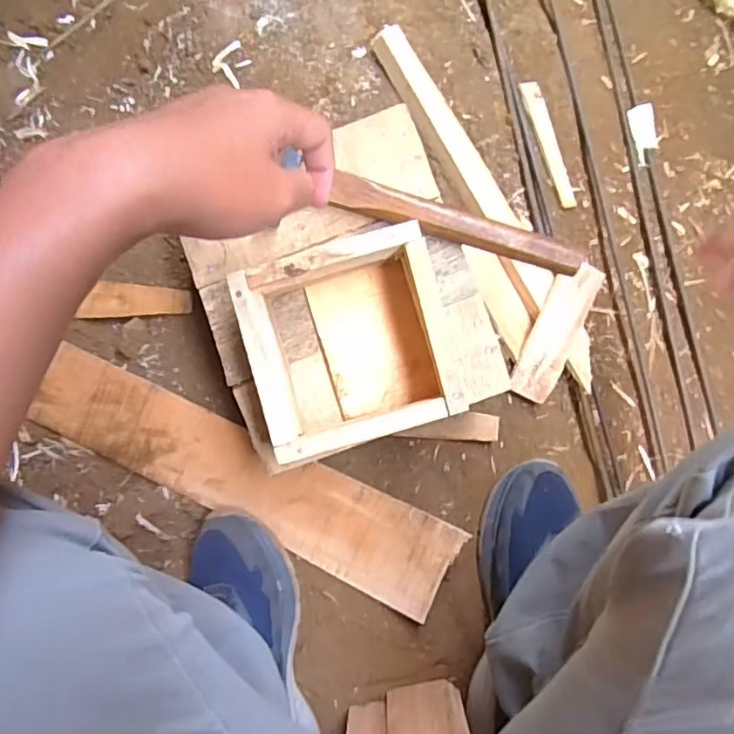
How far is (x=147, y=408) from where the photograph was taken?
2.060ft

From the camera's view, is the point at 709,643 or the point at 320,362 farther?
the point at 320,362

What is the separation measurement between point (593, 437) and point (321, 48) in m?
0.51

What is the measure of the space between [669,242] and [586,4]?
0.31 meters

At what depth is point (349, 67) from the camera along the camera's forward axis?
0.61 meters

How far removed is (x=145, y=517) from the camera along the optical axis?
61.9 centimetres

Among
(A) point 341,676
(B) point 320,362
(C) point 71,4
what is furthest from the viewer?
(C) point 71,4

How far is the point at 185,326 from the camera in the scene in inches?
24.98

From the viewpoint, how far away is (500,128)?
25.82 inches

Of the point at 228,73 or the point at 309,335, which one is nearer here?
the point at 309,335

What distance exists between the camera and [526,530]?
1.863 feet

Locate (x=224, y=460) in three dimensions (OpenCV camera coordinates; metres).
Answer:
(-0.149, 0.098, 0.615)

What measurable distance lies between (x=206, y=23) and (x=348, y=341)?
0.40m

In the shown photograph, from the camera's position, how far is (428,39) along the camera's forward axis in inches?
25.27

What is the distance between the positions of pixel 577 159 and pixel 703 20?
0.28 meters

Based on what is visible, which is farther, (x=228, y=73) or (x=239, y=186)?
(x=228, y=73)

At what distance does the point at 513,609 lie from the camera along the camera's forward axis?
1.556 feet

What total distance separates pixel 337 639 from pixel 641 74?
0.74m

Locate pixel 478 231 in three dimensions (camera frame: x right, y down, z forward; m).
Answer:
(0.094, -0.115, 0.497)

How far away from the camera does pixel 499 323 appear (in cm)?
62.8

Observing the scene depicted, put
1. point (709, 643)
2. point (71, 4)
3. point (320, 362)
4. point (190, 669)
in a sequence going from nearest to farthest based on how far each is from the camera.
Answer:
1. point (709, 643)
2. point (190, 669)
3. point (320, 362)
4. point (71, 4)

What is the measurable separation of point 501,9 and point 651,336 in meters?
0.43

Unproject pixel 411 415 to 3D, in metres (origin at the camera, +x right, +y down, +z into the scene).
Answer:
(0.034, 0.037, 0.452)
